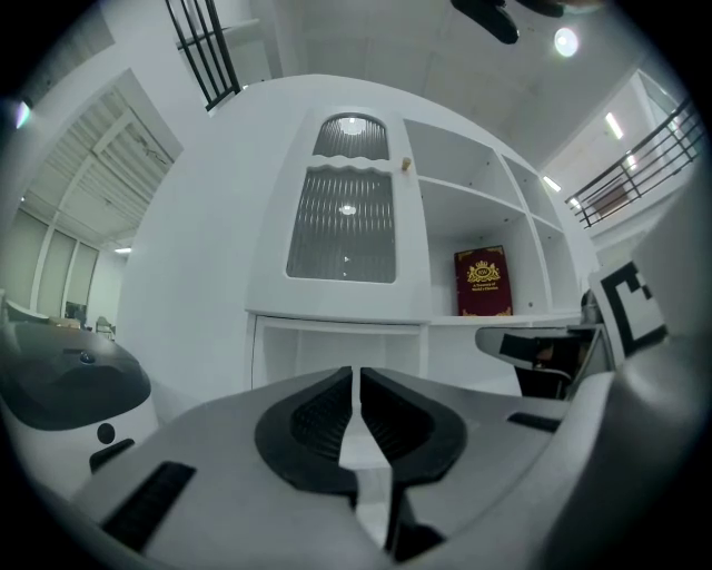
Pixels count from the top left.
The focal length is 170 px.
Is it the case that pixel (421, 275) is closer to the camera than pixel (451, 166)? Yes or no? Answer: Yes
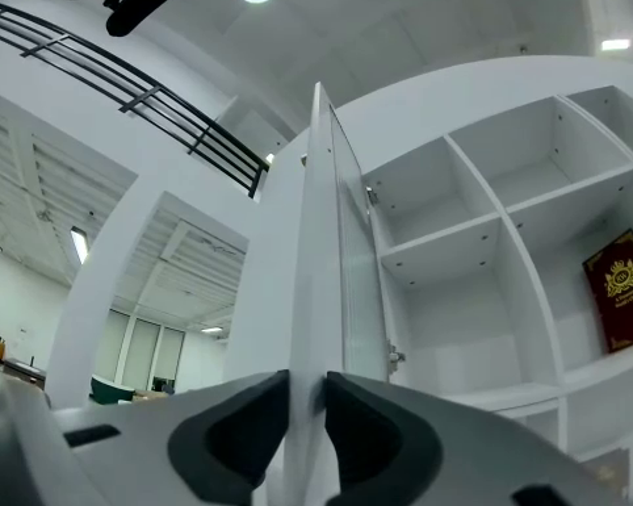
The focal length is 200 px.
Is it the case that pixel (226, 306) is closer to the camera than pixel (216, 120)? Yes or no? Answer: No
